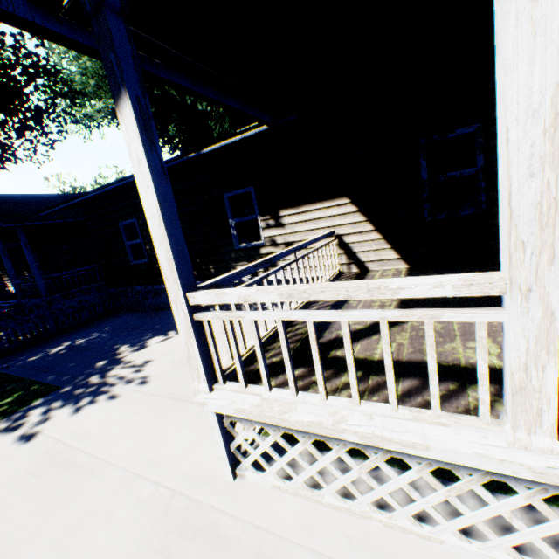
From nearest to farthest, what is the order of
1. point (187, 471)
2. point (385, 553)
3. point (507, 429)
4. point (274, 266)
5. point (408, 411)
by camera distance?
point (507, 429) < point (408, 411) < point (385, 553) < point (187, 471) < point (274, 266)

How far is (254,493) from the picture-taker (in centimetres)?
278

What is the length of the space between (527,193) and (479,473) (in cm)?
175

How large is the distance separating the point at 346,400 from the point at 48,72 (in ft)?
85.8

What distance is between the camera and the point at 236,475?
298 centimetres

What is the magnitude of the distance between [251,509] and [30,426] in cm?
446

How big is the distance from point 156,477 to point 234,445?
1.12 meters

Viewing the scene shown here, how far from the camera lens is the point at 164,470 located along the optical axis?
3.27 meters

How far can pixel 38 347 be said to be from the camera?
9.20m

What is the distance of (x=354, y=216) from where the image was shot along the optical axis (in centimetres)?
650

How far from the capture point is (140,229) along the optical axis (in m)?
9.96

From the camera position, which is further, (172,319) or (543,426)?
(172,319)

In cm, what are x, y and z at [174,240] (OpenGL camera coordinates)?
(-93, 34, -247)

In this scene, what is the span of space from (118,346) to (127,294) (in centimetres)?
431

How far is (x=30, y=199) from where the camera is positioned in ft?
50.5

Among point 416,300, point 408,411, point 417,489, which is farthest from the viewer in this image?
point 416,300

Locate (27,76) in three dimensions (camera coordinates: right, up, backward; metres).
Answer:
(-15.40, 12.41, -17.08)

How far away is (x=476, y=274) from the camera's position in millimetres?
1549

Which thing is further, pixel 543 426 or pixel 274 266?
pixel 274 266

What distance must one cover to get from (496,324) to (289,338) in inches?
94.4

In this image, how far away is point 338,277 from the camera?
259 inches

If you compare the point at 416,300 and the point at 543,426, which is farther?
the point at 416,300

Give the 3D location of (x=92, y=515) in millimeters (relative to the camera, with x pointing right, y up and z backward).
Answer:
(-1927, -2430, -2875)
